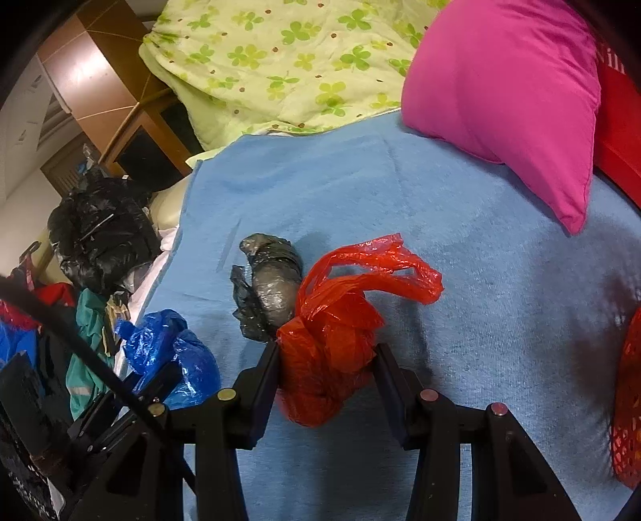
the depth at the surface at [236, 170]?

19.7 in

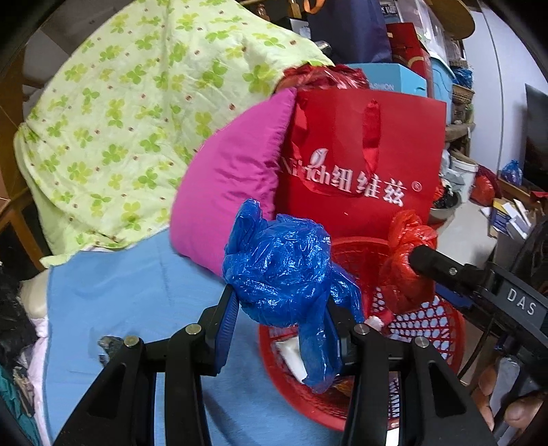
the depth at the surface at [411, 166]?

9.5 in

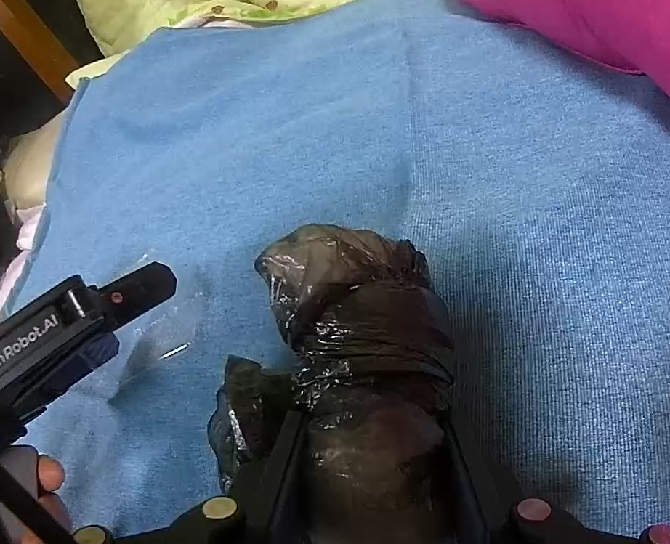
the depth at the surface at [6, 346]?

4.9 in

